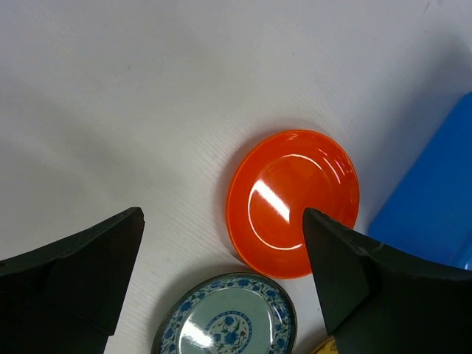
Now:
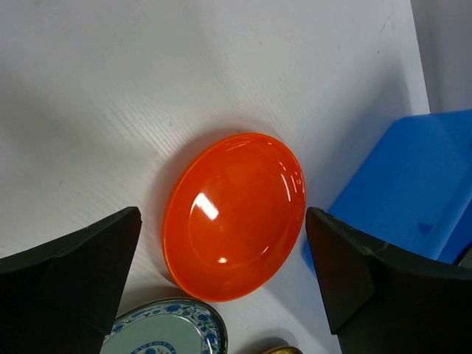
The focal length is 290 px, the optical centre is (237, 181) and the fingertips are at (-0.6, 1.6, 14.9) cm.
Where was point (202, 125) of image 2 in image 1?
[251, 129]
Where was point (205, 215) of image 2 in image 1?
[262, 203]
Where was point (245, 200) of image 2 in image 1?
[297, 188]
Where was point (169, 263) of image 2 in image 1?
[236, 244]
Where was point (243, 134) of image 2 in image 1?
[287, 131]
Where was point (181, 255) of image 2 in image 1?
[245, 237]
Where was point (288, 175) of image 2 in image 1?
[336, 163]
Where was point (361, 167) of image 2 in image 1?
[424, 149]
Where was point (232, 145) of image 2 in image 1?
[278, 142]
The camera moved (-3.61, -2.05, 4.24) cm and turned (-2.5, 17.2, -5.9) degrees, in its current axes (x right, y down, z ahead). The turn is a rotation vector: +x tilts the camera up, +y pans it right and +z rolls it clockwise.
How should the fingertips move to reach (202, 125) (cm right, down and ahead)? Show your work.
In image 1: (251, 129)
Lens distortion: small
Without the rotation = (251, 129) rotated by (2.5, -17.2, 5.9) degrees = (168, 111)
Shift in x = 168 - 202 = -34 px
Pixels from centre = 168 - 237 = -69 px
Depth = (focal length * move right - pixels from centre * move ahead) / shift = (290 * (-3.61) - (-69) * 4.24) / (-34) = (-1046.9 - (-292.56)) / (-34) = -754.34 / (-34) = 22.2 cm
Right of the camera = (x - centre x) * depth / focal length = (202 - 237) * 22.2 / 290 = -2.7 cm
Down from the camera = (y - centre y) * depth / focal length = (125 - 181) * 22.2 / 290 = -4.3 cm
Offset = (right, down, depth) - fingertips = (-2.7, -4.3, 22.2) - (-0.6, 1.6, 14.9) = (-2.1, -5.9, 7.3) cm
Would closing now pinch that exact spot? no
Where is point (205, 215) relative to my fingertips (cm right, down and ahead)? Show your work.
In image 1: (262, 203)
Lens distortion: small
Without the rotation = (262, 203) rotated by (2.5, -17.2, 5.9) degrees = (172, 188)
Shift in x = 172 - 205 = -33 px
Pixels from centre = 172 - 237 = -65 px
Depth = (focal length * move right - pixels from centre * move ahead) / shift = (290 * (-3.61) - (-65) * 4.24) / (-33) = (-1046.9 - (-275.6)) / (-33) = -771.3 / (-33) = 23.4 cm
Right of the camera = (x - centre x) * depth / focal length = (205 - 237) * 23.4 / 290 = -2.6 cm
Down from the camera = (y - centre y) * depth / focal length = (215 - 181) * 23.4 / 290 = 2.7 cm
Offset = (right, down, depth) - fingertips = (-2.6, 2.7, 23.4) - (-0.6, 1.6, 14.9) = (-2.0, 1.1, 8.5) cm
Would closing now pinch that exact spot? no
